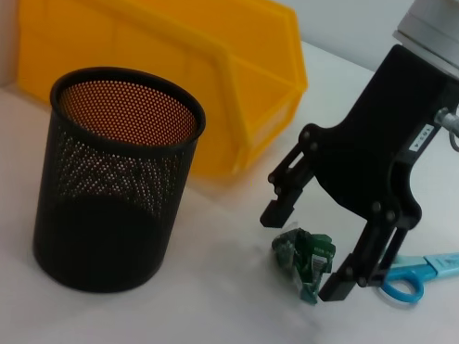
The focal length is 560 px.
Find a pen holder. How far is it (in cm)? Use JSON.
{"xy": [118, 177], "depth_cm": 28.4}
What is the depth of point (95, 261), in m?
0.309
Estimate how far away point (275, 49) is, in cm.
50.1
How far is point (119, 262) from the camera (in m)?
0.314
